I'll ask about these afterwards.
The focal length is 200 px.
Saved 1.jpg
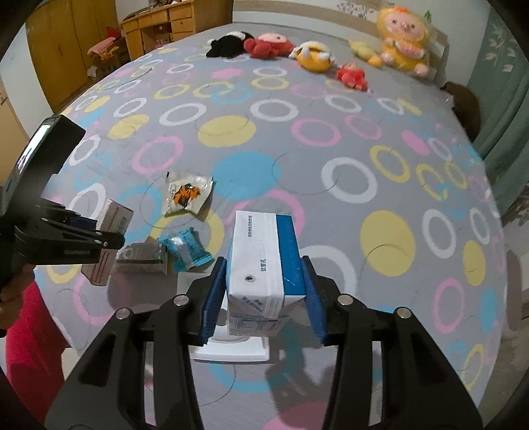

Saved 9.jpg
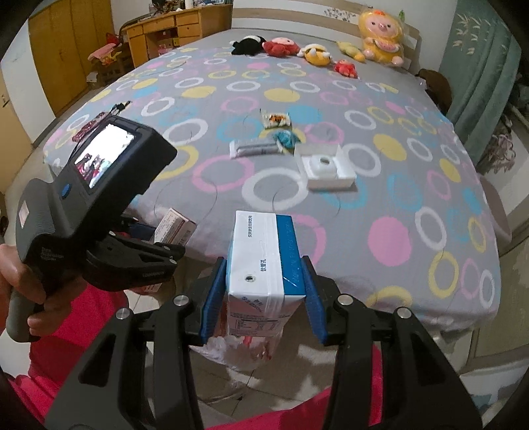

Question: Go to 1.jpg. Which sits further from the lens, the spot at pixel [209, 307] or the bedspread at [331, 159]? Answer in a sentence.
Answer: The bedspread at [331, 159] sits farther back.

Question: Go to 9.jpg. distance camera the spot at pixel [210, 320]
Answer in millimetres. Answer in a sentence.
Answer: That's 72 mm.

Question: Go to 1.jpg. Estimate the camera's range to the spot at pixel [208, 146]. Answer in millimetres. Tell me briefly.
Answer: 345 mm from the camera.

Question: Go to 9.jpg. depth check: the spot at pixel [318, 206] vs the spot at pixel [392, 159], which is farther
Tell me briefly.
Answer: Farther: the spot at pixel [392, 159]

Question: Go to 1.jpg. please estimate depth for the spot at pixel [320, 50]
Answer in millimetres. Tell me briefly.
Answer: 522 mm or so.

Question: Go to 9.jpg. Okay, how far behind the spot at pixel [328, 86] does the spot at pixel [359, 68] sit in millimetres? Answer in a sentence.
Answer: That's about 252 mm.

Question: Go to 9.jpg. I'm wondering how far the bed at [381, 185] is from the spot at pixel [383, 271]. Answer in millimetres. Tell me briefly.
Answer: Straight line: 187 mm.

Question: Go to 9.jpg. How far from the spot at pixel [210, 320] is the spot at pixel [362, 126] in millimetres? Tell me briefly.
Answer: roughly 595 mm

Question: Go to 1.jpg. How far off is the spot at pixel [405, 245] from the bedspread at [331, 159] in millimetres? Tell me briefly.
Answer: Around 200 mm, point to point.

